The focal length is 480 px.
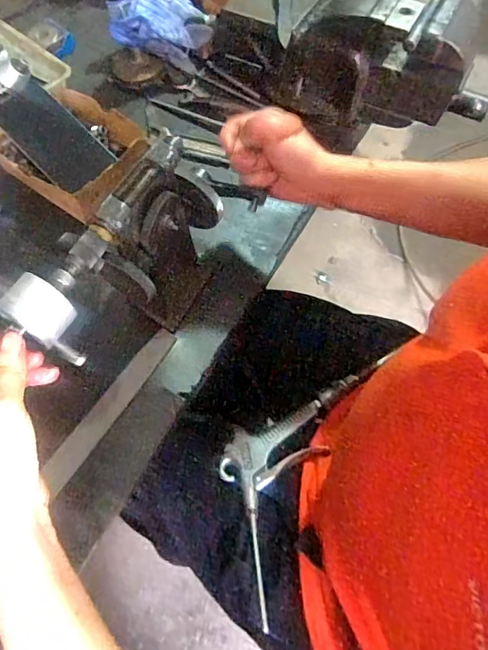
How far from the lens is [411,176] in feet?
1.46

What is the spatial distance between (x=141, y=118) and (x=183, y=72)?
0.10 m

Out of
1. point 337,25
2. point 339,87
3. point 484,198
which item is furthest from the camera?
point 339,87

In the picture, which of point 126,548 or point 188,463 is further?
point 126,548

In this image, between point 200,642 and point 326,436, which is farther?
point 200,642

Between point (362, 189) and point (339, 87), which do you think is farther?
point (339, 87)

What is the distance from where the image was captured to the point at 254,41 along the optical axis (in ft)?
1.84

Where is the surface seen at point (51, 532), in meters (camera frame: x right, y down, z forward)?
(-0.112, 0.115, 0.295)

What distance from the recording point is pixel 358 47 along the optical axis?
525mm

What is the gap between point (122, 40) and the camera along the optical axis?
1.969 feet

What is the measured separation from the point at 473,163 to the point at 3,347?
1.426ft

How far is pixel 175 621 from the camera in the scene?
38.28 inches

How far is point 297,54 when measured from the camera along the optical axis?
549mm

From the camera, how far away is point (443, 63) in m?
0.53

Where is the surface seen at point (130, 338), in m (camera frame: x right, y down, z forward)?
(-0.117, 0.011, 0.494)

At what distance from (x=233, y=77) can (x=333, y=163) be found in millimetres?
292

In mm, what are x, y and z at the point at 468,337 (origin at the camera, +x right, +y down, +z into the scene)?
(115, 1, 287)

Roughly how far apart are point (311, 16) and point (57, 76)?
0.33 metres

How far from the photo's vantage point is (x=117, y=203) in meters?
0.34

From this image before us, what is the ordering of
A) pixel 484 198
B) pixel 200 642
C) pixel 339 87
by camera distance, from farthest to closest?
pixel 200 642, pixel 339 87, pixel 484 198

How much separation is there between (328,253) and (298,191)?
0.84m

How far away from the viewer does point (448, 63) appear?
0.53 metres

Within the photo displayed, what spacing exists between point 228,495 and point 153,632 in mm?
526
